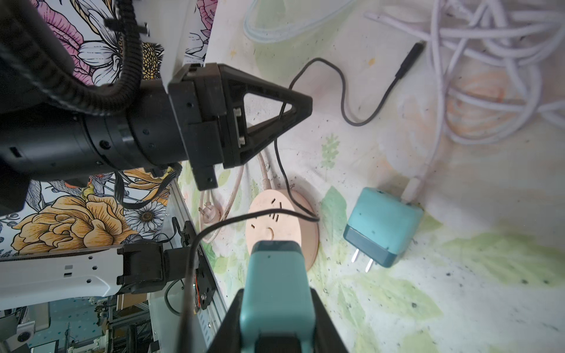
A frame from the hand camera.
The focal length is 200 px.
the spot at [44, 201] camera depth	49.5 centimetres
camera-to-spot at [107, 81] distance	45.4 centimetres
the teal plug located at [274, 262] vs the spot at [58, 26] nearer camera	The teal plug located at [274, 262]
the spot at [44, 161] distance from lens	12.2 centimetres
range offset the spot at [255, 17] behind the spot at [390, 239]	19.2 centimetres
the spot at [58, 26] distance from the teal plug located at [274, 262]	60.0 centimetres
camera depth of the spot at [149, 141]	13.2 centimetres
